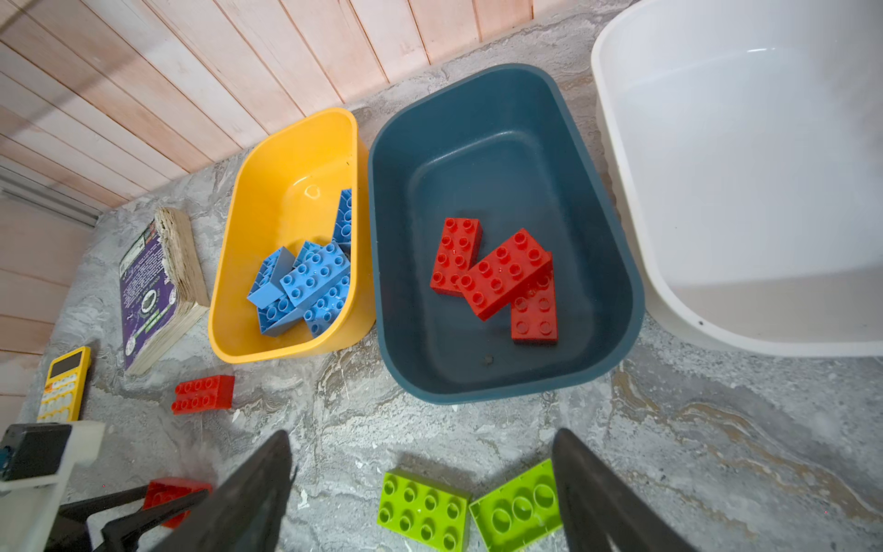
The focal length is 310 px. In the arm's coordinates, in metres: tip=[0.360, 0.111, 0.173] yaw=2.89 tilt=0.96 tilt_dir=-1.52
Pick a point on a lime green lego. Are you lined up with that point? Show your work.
Lime green lego: pixel (421, 510)
Spot straight below the gripper: (501, 430)
Offset right in the image: about -0.057 m
Offset up in the image: about -0.047 m
Image right, in the arm's axes = (cos(yaw), sin(yaw)) = (cos(2.89), sin(2.89)) = (-0.969, 0.249)
Image up, in the arm's axes = (-sin(yaw), cos(yaw)) = (-0.249, -0.969)
Move = offset right * image right + offset up * image up = -0.057 * (-0.969, 0.249) + (-0.047) * (-0.249, -0.969) = (0.067, 0.031) m
Target = tip + move = (0.360, 0.111) + (0.067, 0.031) = (0.427, 0.142) m
Distance to move = sqrt(0.067^2 + 0.031^2) = 0.074 m
Lined up (within 0.02 m)? 0.074 >= 0.02, so no
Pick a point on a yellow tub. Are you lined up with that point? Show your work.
Yellow tub: pixel (311, 162)
Spot straight below the gripper: (501, 430)
Offset right in the image: about -0.198 m
Offset up in the image: about 0.286 m
Image right, in the arm's axes = (cos(yaw), sin(yaw)) = (cos(2.89), sin(2.89)) = (-0.969, 0.249)
Image up, in the arm's axes = (-sin(yaw), cos(yaw)) = (-0.249, -0.969)
Move = offset right * image right + offset up * image up = -0.198 * (-0.969, 0.249) + 0.286 * (-0.249, -0.969) = (0.121, -0.326) m
Target = tip + move = (0.360, 0.111) + (0.121, -0.326) = (0.481, -0.215) m
Distance to move = sqrt(0.121^2 + (-0.326)^2) = 0.348 m
Lined up (within 0.02 m)? 0.348 >= 0.02, so no
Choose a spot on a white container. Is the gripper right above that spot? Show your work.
White container: pixel (740, 89)
Spot straight below the gripper: (501, 430)
Offset right in the image: about 0.212 m
Offset up in the image: about 0.226 m
Image right, in the arm's axes = (cos(yaw), sin(yaw)) = (cos(2.89), sin(2.89)) = (-0.969, 0.249)
Image up, in the arm's axes = (-sin(yaw), cos(yaw)) = (-0.249, -0.969)
Move = offset right * image right + offset up * image up = 0.212 * (-0.969, 0.249) + 0.226 * (-0.249, -0.969) = (-0.262, -0.166) m
Target = tip + move = (0.360, 0.111) + (-0.262, -0.166) = (0.098, -0.055) m
Distance to move = sqrt((-0.262)^2 + (-0.166)^2) = 0.310 m
Lined up (within 0.02 m)? 0.310 >= 0.02, so no
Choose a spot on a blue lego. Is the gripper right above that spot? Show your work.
Blue lego: pixel (277, 265)
Spot straight below the gripper: (501, 430)
Offset right in the image: about -0.208 m
Offset up in the image: about 0.148 m
Image right, in the arm's axes = (cos(yaw), sin(yaw)) = (cos(2.89), sin(2.89)) = (-0.969, 0.249)
Image up, in the arm's axes = (-sin(yaw), cos(yaw)) = (-0.249, -0.969)
Move = offset right * image right + offset up * image up = -0.208 * (-0.969, 0.249) + 0.148 * (-0.249, -0.969) = (0.165, -0.195) m
Target = tip + move = (0.360, 0.111) + (0.165, -0.195) = (0.525, -0.084) m
Distance to move = sqrt(0.165^2 + (-0.195)^2) = 0.255 m
Lined up (within 0.02 m)? 0.255 >= 0.02, so no
